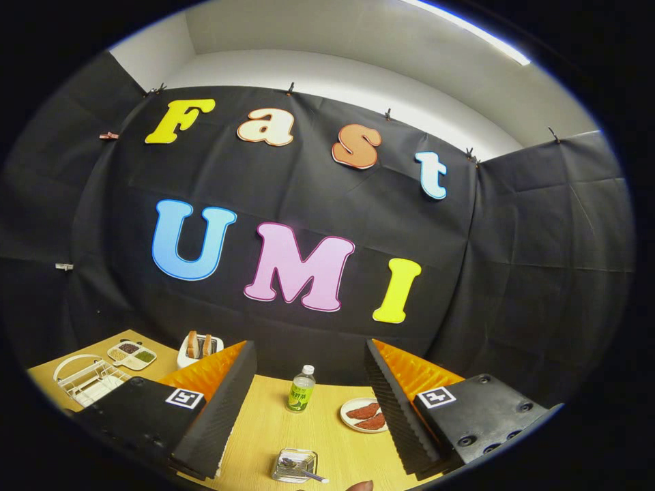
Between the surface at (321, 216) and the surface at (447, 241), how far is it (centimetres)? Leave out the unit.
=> 60
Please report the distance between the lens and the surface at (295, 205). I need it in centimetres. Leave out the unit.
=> 80
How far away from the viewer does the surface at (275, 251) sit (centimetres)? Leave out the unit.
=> 77
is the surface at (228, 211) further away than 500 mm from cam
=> Yep
